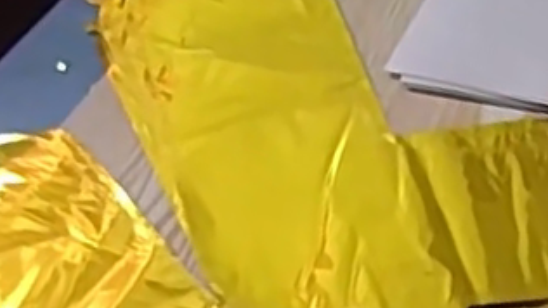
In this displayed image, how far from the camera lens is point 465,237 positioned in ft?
1.97

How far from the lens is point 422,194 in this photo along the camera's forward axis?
63.2cm

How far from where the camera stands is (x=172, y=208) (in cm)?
66.2

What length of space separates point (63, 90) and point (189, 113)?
0.13 m

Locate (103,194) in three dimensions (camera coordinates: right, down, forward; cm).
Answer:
(-10.4, 2.4, 67.9)

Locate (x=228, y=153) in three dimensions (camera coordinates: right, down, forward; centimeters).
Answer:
(-2.9, -0.1, 69.2)

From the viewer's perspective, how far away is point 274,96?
0.72 meters

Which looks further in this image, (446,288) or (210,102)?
(210,102)

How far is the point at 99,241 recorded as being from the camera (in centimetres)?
65.3

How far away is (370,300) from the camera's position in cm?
58.2

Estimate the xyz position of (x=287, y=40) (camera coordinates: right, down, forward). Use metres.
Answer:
(0.009, -0.080, 0.768)

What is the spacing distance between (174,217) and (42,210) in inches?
3.37

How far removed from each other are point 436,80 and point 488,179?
0.348ft

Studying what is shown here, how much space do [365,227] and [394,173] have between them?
0.146ft

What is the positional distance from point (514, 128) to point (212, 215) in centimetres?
19.2

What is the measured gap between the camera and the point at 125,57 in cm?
77.6

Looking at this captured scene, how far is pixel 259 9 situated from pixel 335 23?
0.06 metres

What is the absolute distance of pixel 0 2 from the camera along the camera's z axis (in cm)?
134.9

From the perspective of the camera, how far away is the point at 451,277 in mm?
583
